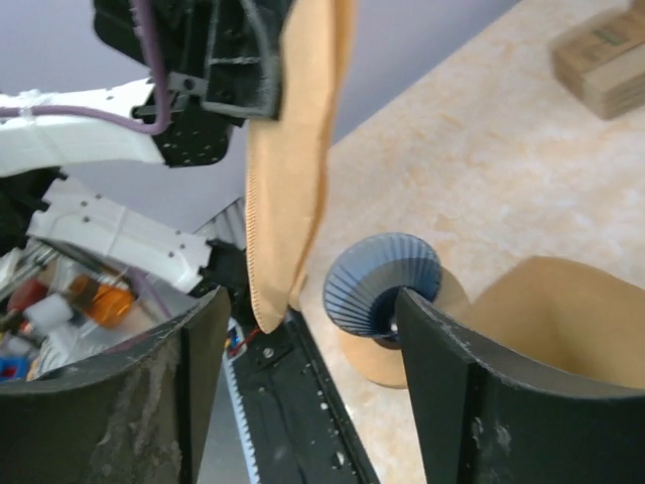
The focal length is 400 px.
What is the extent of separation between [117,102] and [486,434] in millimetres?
347

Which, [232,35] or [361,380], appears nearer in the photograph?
[232,35]

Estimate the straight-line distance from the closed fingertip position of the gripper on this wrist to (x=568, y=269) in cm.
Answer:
14.9

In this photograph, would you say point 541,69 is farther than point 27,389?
Yes

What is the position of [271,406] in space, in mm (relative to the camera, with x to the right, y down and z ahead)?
(-68, 215, 524)

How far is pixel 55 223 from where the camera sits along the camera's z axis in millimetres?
429

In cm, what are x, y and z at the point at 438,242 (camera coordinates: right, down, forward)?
(16.1, -0.4, 54.5)

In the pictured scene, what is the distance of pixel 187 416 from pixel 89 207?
437 millimetres

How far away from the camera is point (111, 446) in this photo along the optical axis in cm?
6.3

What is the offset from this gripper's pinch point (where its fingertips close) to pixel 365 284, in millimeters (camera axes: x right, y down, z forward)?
(42, 15, 199)

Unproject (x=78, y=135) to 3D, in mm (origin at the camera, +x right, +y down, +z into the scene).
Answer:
(-208, -93, 333)

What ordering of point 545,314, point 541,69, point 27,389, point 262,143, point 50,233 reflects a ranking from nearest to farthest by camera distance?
point 27,389, point 262,143, point 545,314, point 50,233, point 541,69

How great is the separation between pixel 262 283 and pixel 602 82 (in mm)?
552

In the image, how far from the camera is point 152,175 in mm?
761

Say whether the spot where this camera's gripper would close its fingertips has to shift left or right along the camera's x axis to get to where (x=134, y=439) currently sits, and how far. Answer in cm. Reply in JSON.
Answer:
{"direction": "left", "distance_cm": 3.1}

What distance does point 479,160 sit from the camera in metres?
0.589

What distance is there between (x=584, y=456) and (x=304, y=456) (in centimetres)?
47.5

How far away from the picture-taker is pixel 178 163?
340mm

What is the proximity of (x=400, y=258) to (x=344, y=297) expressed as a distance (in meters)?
0.059

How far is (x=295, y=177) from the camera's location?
137mm

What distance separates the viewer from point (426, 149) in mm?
659

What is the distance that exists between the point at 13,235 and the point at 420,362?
46.5 centimetres

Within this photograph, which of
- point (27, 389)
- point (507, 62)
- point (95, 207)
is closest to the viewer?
point (27, 389)

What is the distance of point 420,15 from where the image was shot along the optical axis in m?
0.763

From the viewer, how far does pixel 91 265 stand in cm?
79.8

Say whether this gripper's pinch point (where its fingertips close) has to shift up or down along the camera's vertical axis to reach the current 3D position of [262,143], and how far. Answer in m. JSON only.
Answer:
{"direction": "up", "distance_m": 0.065}

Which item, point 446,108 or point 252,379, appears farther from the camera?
point 446,108
